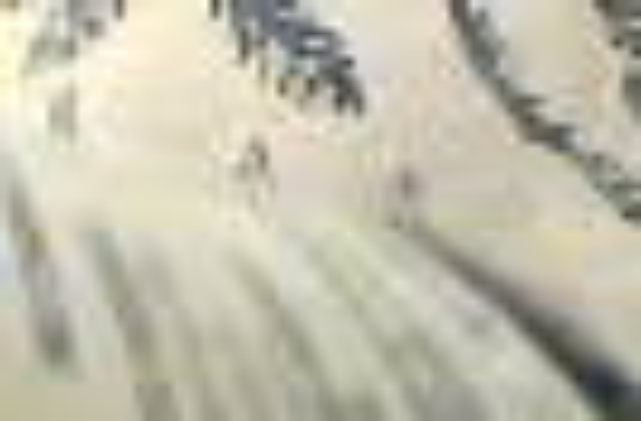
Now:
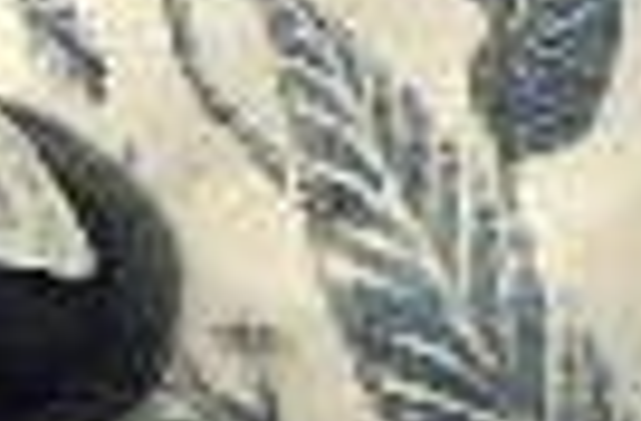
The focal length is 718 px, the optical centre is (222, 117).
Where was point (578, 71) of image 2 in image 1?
out of view
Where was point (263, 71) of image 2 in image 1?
[600, 77]
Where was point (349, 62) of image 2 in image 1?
out of view
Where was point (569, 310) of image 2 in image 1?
out of view
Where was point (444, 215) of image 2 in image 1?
out of view
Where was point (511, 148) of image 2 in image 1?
out of view
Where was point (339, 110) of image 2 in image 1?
out of view
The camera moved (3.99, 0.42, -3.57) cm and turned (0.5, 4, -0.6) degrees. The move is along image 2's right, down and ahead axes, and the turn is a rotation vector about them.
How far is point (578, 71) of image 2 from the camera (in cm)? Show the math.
Match in image 1: out of view, so can't triangulate
Depth by eye ≈ 10.2 cm
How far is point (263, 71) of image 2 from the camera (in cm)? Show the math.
Match in image 1: (600, 77)
Lens distortion: too large to triangulate
Depth by eye ≈ 13.3 cm
